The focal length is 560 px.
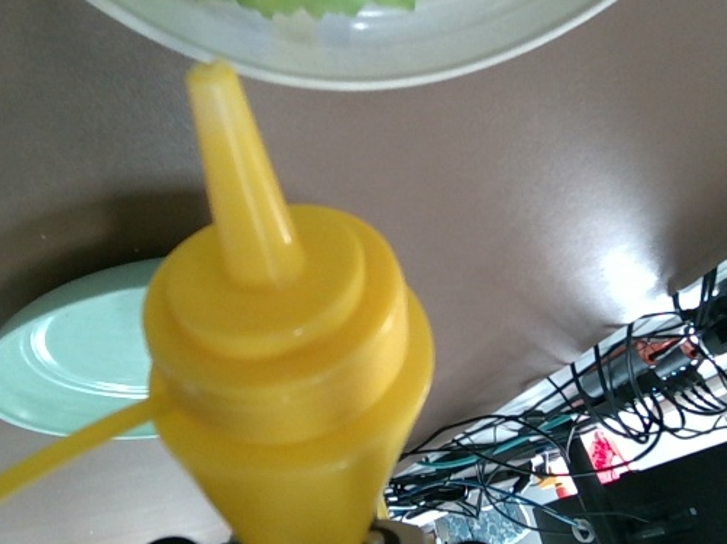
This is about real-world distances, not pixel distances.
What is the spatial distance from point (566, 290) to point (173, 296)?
388mm

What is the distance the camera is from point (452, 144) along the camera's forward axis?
0.246 m

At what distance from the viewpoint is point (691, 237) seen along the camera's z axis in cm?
40.4

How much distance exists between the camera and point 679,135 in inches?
11.31

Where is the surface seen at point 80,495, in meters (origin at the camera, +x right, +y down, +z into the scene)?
(-0.282, 0.223, 0.555)

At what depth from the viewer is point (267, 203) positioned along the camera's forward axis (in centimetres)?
8.3

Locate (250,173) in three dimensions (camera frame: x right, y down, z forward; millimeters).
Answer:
(-16, -14, 80)

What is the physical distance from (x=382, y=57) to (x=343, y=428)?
0.122 meters

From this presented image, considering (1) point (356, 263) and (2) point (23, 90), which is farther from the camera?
(2) point (23, 90)

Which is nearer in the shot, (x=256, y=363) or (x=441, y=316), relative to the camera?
(x=256, y=363)

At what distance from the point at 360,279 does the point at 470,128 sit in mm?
174

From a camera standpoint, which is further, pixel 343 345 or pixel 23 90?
pixel 23 90

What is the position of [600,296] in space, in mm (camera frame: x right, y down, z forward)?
(196, 21, 459)

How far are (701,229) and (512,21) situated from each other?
306 millimetres

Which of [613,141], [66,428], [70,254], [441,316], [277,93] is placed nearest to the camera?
[277,93]

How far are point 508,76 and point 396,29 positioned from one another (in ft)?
0.232

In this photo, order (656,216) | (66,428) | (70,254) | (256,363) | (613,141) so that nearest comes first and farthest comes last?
(256,363), (70,254), (613,141), (66,428), (656,216)

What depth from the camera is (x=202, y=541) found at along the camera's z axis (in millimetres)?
1021

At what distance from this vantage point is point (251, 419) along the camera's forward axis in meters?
0.080

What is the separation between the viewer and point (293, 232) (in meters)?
0.087

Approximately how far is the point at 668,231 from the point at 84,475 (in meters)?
0.524

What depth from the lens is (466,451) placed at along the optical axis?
80.5cm

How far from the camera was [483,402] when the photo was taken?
26.30 inches
